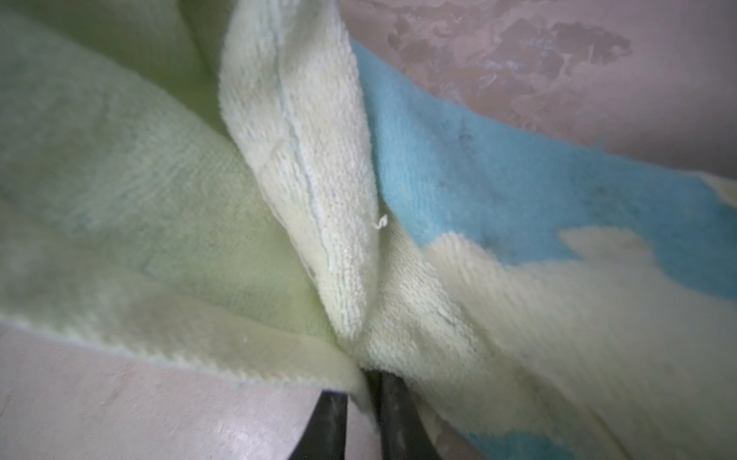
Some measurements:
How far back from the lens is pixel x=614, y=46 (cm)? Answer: 13.2
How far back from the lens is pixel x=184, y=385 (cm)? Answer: 12.3
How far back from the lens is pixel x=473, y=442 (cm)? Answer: 8.8
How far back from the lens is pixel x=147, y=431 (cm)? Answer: 12.0
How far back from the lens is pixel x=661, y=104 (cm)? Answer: 11.7
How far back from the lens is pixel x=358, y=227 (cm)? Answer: 8.3
